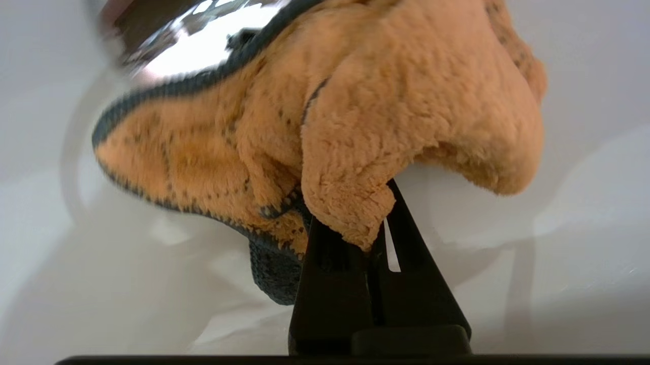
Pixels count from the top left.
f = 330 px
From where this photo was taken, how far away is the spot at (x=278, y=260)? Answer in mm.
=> 126
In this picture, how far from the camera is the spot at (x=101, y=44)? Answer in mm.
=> 119
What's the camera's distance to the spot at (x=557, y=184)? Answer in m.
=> 0.130
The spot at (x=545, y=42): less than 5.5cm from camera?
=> No
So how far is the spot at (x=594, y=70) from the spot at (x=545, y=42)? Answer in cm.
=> 2.1
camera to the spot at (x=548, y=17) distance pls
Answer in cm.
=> 11.2
